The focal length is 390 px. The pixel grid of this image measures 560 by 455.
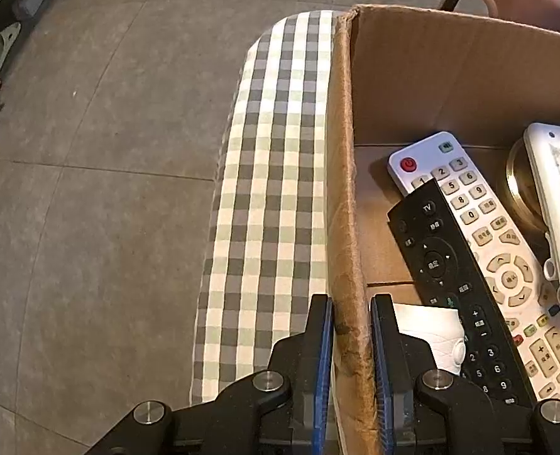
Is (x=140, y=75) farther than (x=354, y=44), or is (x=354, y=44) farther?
(x=140, y=75)

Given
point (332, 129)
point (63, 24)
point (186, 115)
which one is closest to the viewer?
point (332, 129)

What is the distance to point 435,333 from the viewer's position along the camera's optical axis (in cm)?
15.2

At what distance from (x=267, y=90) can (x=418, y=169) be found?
119mm

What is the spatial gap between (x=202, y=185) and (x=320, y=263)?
2.067 feet

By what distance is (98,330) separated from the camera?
723 millimetres

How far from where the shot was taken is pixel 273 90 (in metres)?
0.257

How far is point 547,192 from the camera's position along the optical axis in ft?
0.540

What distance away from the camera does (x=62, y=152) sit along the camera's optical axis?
0.866 m

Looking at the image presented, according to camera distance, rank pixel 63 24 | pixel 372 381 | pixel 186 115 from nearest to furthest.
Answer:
pixel 372 381
pixel 186 115
pixel 63 24

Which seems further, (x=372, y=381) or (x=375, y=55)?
(x=375, y=55)

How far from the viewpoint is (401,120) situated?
203 mm

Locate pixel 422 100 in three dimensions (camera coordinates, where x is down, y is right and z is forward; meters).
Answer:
(-0.067, 0.074, 0.186)

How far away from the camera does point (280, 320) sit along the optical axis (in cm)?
20.6

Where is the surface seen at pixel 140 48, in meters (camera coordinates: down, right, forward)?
(-0.492, -0.414, 0.963)

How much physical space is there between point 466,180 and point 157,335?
2.184ft

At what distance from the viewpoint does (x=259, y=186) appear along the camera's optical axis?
233 mm

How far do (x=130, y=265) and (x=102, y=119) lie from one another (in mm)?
396

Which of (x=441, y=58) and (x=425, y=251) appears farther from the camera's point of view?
(x=425, y=251)

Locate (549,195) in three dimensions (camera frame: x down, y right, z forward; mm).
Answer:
(-15, 137, 163)

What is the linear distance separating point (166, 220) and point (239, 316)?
24.47 inches

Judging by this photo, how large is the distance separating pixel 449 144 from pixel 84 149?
2.922 ft

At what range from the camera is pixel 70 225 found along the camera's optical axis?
80.1 centimetres
